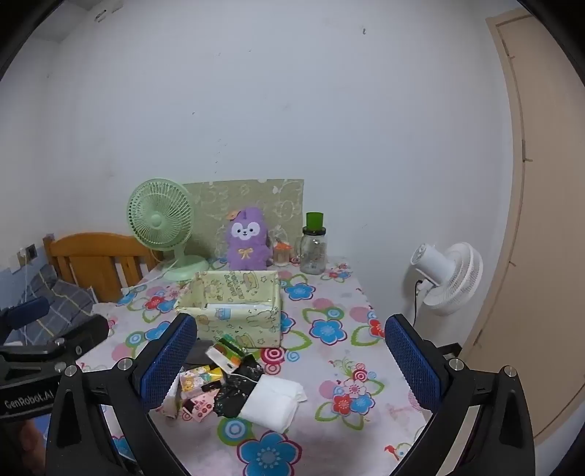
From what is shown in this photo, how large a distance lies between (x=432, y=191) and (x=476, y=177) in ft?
0.948

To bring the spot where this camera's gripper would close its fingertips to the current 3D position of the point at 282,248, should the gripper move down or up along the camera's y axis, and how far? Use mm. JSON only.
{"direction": "up", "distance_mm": 45}

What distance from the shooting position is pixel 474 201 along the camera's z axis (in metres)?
0.754

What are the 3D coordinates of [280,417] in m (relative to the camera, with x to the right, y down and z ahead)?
(-0.015, 0.233, 0.253)

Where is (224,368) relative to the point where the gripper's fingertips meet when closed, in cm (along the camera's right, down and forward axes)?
(-10.8, 15.2, 18.7)

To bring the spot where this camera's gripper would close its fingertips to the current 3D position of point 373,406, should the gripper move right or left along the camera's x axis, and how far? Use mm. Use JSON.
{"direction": "right", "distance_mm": 130}

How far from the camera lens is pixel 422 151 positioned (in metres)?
0.690

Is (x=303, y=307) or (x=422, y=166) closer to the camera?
(x=303, y=307)

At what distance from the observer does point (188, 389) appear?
0.903 feet

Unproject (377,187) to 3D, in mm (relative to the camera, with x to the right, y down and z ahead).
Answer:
(309, -227, 747)

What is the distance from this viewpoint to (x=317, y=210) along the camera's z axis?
778 mm

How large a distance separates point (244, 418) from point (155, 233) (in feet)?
1.717

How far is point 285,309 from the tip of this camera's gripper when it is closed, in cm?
42.1

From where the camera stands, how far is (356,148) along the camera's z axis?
0.696 meters

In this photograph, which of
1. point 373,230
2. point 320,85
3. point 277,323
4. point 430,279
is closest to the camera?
point 277,323

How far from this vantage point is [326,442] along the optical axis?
22.5cm

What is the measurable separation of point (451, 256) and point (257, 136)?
0.818 metres

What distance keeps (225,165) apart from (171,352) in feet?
2.417

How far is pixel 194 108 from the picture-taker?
62.5 cm

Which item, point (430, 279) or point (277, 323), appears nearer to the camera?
point (277, 323)

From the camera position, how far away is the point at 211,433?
23.2cm

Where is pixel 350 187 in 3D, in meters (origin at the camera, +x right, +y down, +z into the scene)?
(0.208, -0.220, 0.748)

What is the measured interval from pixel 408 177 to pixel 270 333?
72.1 cm

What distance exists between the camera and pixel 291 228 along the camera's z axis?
80.0 cm

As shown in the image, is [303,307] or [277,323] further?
[303,307]

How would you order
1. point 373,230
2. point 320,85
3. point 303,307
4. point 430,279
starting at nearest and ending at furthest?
point 303,307
point 320,85
point 430,279
point 373,230

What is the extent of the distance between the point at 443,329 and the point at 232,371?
122.6cm
